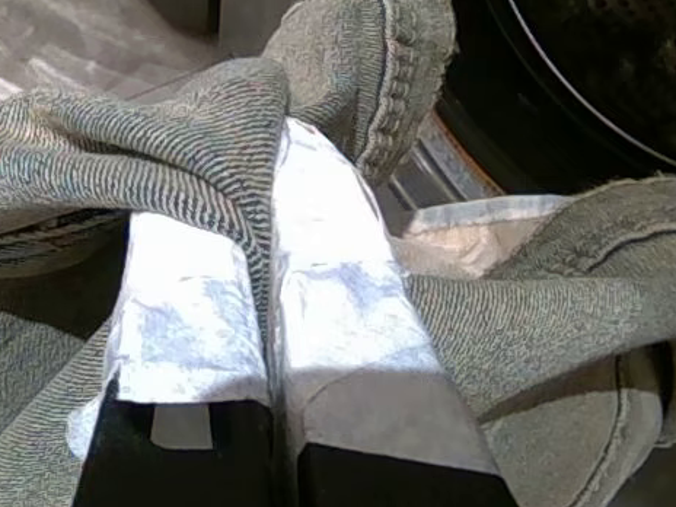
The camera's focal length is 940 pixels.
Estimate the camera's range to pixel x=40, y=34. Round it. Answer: 45 inches
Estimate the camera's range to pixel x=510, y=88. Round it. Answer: 29 inches
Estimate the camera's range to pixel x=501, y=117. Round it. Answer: 29 inches
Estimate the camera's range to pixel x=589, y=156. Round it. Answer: 28 inches
